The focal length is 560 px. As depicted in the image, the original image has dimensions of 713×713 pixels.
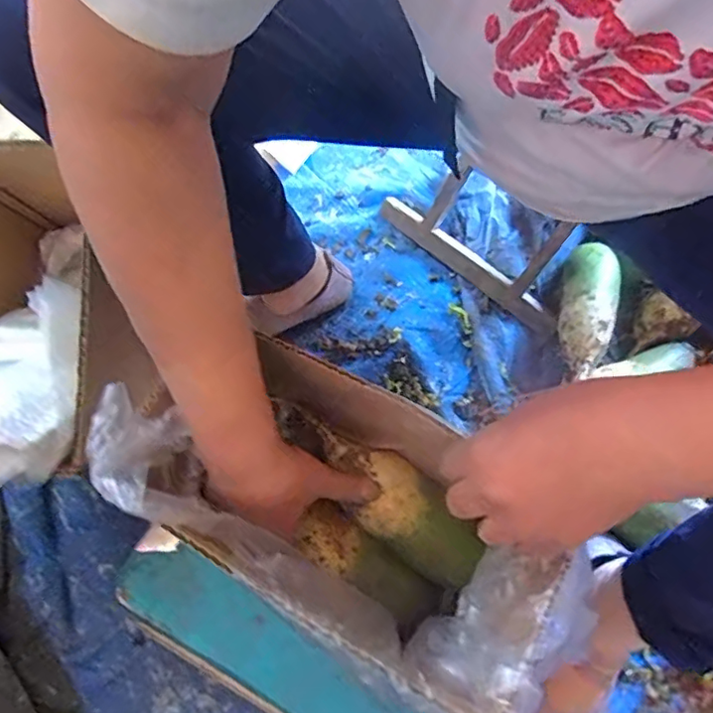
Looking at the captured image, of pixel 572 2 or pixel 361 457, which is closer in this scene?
pixel 572 2

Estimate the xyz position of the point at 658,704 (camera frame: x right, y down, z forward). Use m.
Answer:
(0.309, 0.356, 0.570)

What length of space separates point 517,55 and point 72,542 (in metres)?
0.631

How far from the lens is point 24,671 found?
57.4cm

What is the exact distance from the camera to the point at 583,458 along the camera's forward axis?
0.839 feet

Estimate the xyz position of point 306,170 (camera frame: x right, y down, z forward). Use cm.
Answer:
(-7.0, -25.8, 77.2)

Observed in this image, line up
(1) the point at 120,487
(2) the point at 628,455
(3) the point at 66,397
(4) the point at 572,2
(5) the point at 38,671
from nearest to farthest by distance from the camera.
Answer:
(4) the point at 572,2 < (2) the point at 628,455 < (1) the point at 120,487 < (3) the point at 66,397 < (5) the point at 38,671

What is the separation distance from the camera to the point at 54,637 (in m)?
0.589

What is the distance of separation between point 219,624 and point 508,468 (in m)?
0.388

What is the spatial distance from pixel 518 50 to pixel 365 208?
0.518 meters

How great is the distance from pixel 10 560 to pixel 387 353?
48.4 centimetres

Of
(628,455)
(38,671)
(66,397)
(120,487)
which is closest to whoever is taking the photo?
(628,455)

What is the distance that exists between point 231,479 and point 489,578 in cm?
17.9

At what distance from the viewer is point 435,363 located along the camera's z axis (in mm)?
690

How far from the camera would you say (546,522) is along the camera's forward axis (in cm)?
26.5

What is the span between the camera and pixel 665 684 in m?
0.574

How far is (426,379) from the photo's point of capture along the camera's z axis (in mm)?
680

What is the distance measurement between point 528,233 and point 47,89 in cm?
61.3

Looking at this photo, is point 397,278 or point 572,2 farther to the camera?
point 397,278

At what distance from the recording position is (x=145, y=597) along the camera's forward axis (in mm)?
527

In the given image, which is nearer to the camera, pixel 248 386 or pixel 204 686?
pixel 248 386

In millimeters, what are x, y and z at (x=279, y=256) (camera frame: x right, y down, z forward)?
(-77, -99, 555)

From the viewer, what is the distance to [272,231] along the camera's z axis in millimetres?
530
